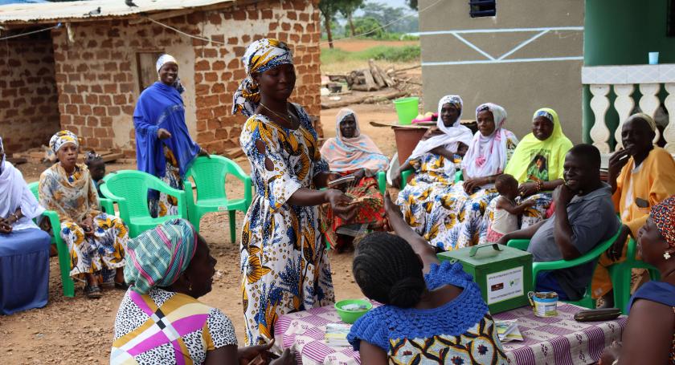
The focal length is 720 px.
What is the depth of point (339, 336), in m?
2.69
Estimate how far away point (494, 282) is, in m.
2.96
